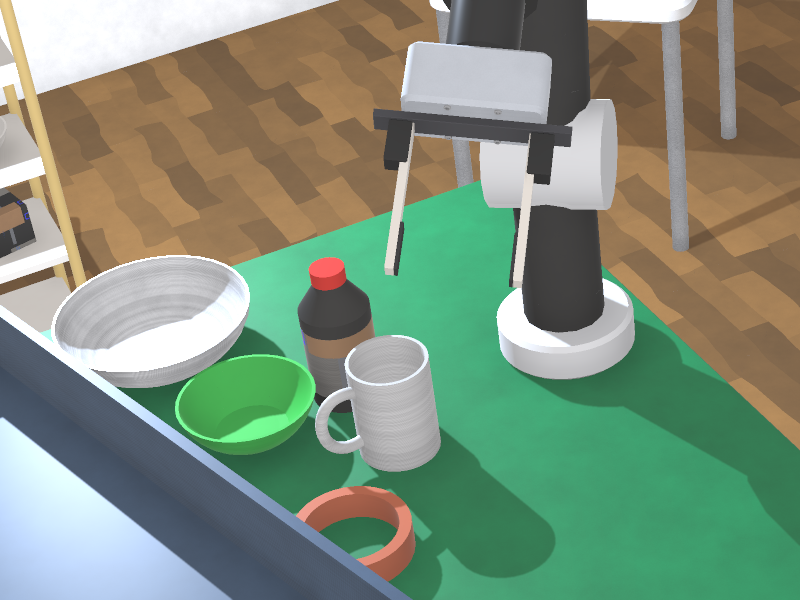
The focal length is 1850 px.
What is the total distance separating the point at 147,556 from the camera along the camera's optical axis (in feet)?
4.791

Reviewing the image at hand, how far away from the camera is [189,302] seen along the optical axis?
5.680 ft

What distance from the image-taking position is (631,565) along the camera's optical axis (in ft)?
4.552

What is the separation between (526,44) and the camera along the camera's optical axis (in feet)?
4.767

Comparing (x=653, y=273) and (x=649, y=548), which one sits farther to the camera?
(x=653, y=273)

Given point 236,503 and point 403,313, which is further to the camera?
point 403,313

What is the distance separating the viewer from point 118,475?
5.082 ft

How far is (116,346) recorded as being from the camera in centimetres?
170.3

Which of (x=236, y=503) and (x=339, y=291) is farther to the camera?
(x=339, y=291)

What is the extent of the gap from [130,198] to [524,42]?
2160 mm

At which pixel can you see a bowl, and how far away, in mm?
(153, 319), 1730 mm

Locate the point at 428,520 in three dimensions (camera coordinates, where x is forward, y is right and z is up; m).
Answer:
(1.458, 0.023, -0.174)

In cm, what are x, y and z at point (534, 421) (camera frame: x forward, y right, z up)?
(154.3, 11.2, -10.2)

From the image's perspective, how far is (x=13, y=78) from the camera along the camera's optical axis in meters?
2.605

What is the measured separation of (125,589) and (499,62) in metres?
0.512

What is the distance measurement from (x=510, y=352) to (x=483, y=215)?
0.255m

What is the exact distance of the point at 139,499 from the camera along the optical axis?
1.520m

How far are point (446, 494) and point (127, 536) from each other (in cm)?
25.8
